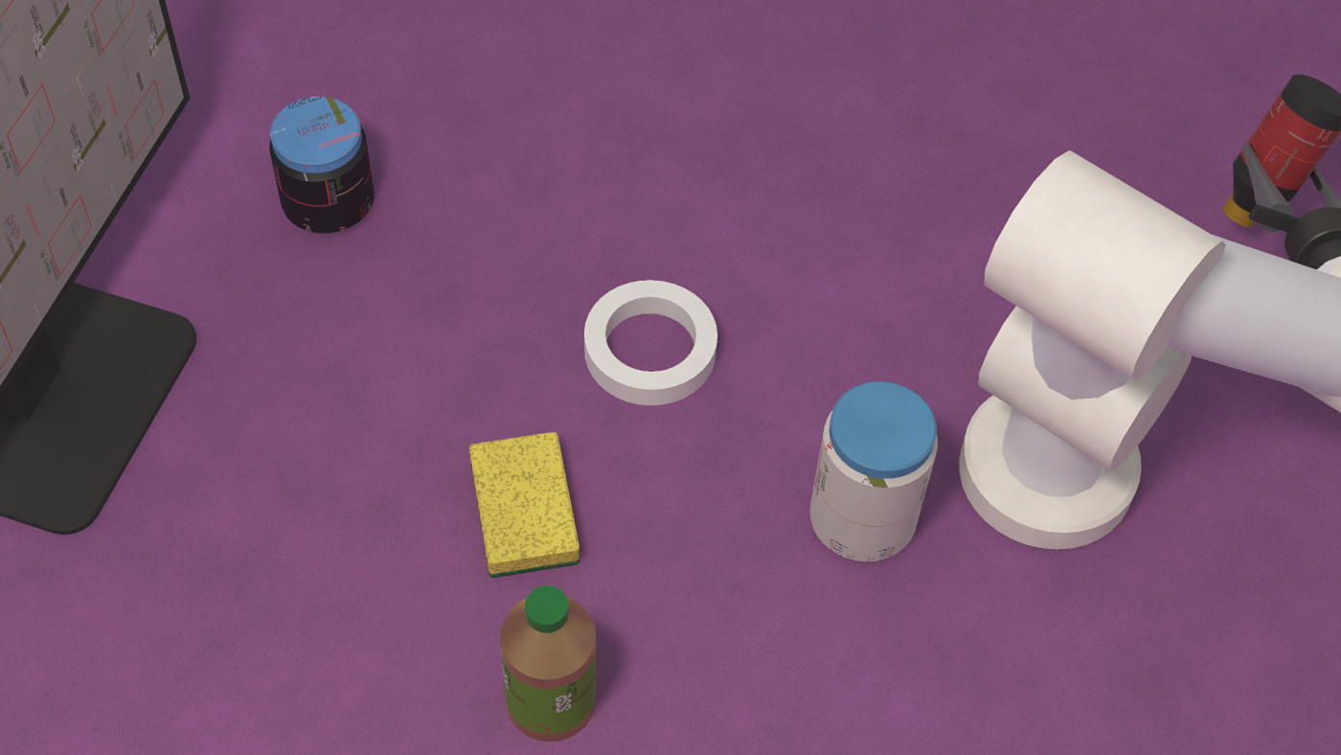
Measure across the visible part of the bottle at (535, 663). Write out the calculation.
Real size ~ 6.5 cm
Endpoints: (502, 663), (595, 663)
Size in the image = 595 - 502 = 93 px
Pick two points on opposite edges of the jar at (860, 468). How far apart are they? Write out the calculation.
Real size ~ 8.2 cm
Endpoints: (819, 458), (926, 484)
Size in the image = sqrt((926 - 819)**2 + (484 - 458)**2) = 110 px
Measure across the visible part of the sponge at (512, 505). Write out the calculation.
Real size ~ 7.1 cm
Endpoints: (479, 511), (569, 497)
Size in the image = sqrt((569 - 479)**2 + (511 - 497)**2) = 91 px
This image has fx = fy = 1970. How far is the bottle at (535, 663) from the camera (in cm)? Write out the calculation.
Depth = focal length * real size / size in the image = 1970 * 6.5 / 93 = 137.7 cm
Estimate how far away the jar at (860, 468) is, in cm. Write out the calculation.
Depth = focal length * real size / size in the image = 1970 * 8.2 / 110 = 146.9 cm
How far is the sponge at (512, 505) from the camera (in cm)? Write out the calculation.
Depth = focal length * real size / size in the image = 1970 * 7.1 / 91 = 153.7 cm
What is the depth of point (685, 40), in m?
1.86
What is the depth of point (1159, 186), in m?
1.78
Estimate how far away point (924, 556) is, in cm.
156.5
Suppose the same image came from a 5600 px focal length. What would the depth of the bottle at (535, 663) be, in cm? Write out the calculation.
Depth = focal length * real size / size in the image = 5600 * 6.5 / 93 = 391.4 cm
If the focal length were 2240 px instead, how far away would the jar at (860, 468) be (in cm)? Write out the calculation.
Depth = focal length * real size / size in the image = 2240 * 8.2 / 110 = 167.0 cm
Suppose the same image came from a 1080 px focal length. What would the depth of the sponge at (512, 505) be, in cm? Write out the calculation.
Depth = focal length * real size / size in the image = 1080 * 7.1 / 91 = 84.3 cm
